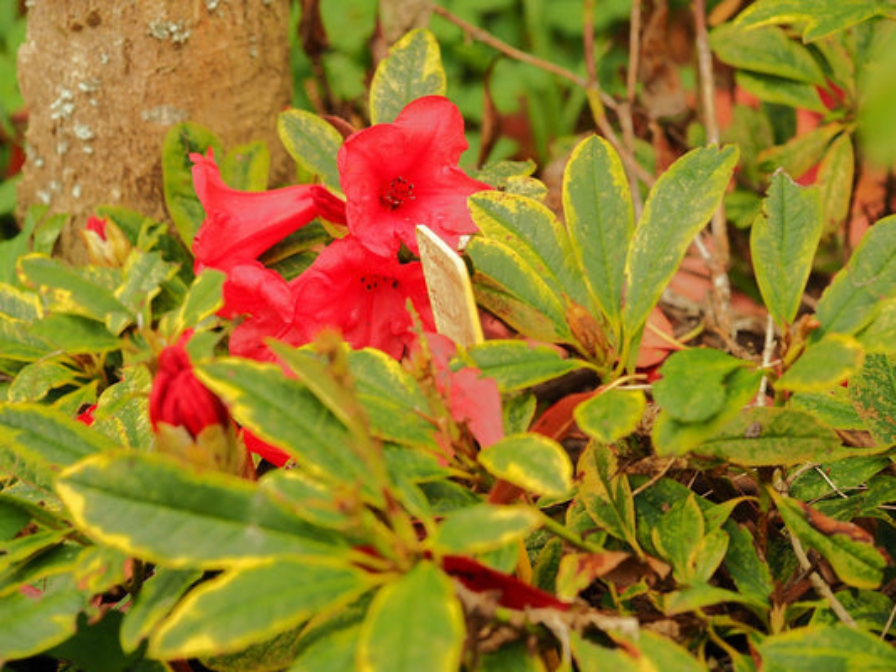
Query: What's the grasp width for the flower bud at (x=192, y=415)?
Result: ~2.4 centimetres
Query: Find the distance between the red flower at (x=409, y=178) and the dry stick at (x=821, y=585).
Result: ~23.4 centimetres
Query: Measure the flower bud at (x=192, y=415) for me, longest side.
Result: ~4.4 centimetres
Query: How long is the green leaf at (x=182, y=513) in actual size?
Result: ~8.2 centimetres
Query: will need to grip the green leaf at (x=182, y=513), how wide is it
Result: ~2.9 centimetres
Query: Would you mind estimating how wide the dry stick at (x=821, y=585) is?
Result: ~0.4 centimetres
